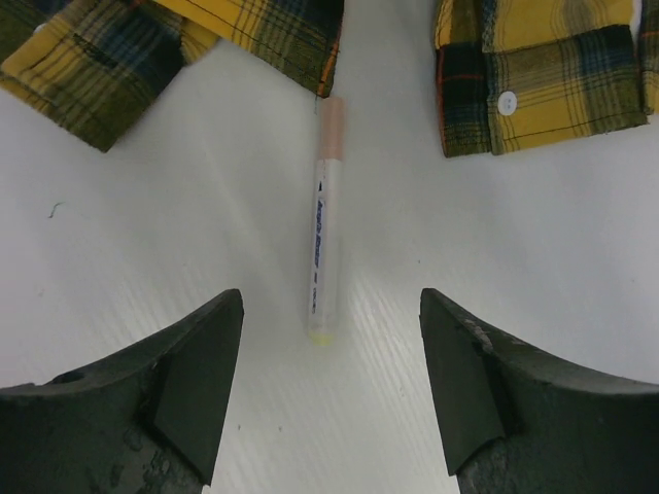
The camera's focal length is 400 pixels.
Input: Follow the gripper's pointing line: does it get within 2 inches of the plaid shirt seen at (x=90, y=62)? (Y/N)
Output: N
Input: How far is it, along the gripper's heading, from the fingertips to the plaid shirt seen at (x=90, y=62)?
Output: 0.080 metres
